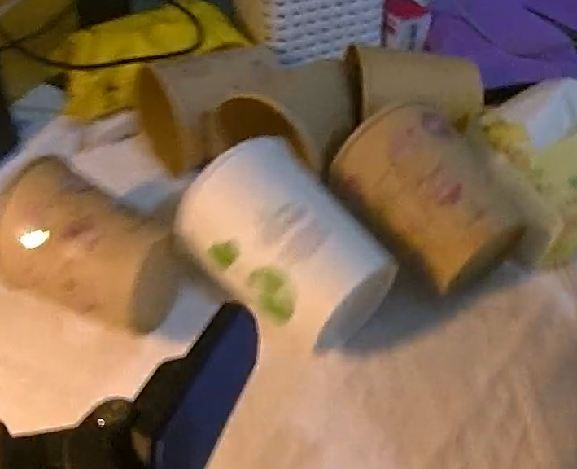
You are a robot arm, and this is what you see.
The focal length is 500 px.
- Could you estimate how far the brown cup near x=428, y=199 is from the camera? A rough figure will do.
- ~22cm.
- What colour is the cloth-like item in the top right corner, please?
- It is purple.
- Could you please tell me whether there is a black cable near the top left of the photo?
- Yes, there is a black cable near the top left.
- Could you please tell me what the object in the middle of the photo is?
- It is a paper cup lying on its side.
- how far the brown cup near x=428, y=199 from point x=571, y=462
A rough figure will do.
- ~14cm.
